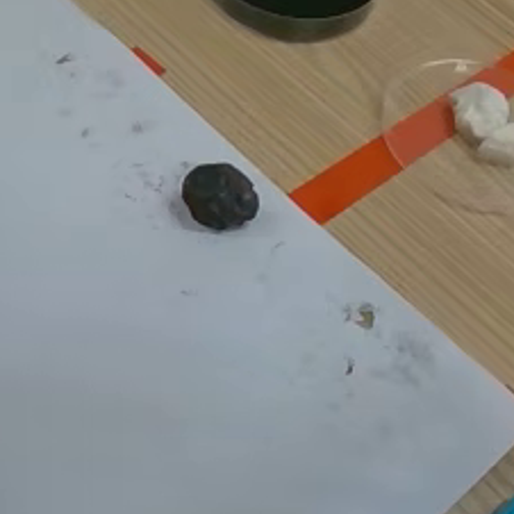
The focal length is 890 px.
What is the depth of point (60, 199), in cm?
34.7
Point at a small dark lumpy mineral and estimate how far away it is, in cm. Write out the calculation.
Pixel: (221, 196)
Edges: (183, 196), (255, 196)
Size in the image = 255 − 183 = 72 px
Real size ≈ 2.8 cm
Depth = focal length × real size / size in the image = 890 × 2.8 / 72 = 34.6 cm
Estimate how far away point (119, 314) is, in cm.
32.4
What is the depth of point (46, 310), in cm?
32.1
